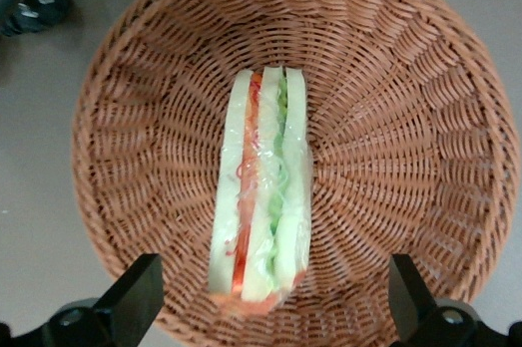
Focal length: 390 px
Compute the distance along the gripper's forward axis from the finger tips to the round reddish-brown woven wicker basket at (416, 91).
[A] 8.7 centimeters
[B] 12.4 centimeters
[B]
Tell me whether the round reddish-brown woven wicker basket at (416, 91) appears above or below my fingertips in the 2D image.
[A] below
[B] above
[B]
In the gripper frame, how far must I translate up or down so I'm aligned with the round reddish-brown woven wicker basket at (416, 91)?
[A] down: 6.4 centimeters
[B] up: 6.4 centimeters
[B]
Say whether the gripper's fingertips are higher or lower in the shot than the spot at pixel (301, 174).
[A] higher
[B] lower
[B]
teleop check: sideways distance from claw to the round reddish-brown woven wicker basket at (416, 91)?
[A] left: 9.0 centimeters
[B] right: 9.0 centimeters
[B]
